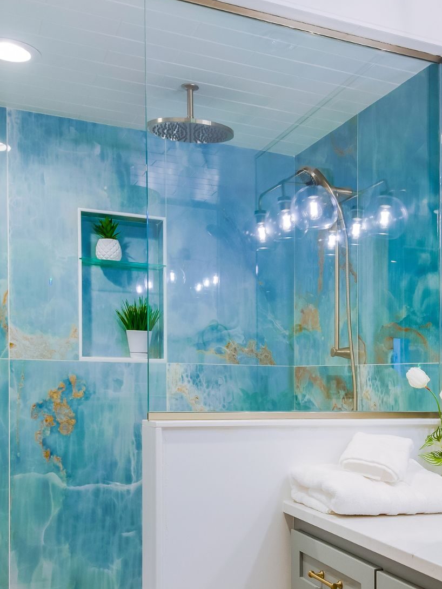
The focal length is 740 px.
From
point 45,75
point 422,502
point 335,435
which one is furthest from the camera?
point 45,75

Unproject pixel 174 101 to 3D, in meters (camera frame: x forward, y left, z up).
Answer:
(2.30, 0.12, 0.54)

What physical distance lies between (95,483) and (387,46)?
6.66ft

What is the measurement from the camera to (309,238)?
2381mm

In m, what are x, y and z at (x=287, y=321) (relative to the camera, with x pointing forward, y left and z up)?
(2.28, -0.21, -0.09)

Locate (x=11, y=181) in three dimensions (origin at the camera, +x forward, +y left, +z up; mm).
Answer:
(3212, 811, 425)

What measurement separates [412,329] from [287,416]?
0.54 meters

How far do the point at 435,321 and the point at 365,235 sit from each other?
1.19ft

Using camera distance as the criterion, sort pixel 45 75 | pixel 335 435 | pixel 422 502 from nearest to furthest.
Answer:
pixel 422 502 < pixel 335 435 < pixel 45 75

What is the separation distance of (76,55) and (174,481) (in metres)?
1.46

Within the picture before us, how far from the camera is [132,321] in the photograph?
127 inches

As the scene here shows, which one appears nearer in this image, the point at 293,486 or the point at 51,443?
the point at 293,486

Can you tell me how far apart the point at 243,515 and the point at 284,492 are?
0.14 m

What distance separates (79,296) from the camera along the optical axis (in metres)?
3.24

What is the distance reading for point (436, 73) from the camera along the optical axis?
2501 mm

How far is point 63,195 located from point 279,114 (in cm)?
121

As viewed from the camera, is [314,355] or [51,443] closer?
[314,355]

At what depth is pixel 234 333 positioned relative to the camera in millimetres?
2207

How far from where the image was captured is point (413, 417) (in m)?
2.31

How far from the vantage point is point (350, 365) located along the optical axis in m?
2.32

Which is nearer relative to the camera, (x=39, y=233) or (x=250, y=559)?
(x=250, y=559)

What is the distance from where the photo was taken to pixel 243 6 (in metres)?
2.27

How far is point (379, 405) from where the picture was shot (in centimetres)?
231
